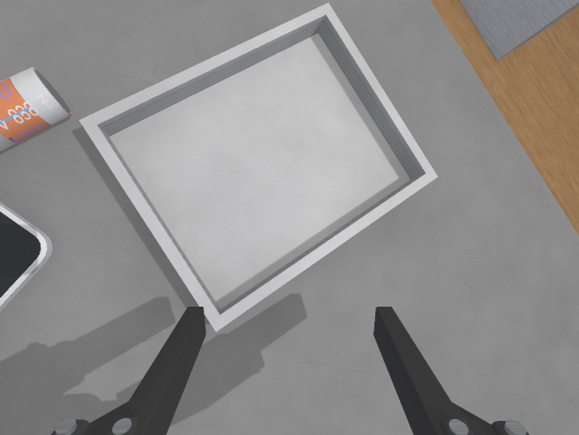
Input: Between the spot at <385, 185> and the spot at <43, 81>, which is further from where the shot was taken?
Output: the spot at <385, 185>
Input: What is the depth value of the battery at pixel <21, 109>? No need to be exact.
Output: 15 centimeters
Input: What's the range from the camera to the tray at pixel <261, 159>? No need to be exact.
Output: 19 centimeters
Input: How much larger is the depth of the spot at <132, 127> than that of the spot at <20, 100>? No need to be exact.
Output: 3 centimeters
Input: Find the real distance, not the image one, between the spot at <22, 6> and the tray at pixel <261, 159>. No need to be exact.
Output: 16 centimeters
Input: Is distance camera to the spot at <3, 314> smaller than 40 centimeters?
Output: yes
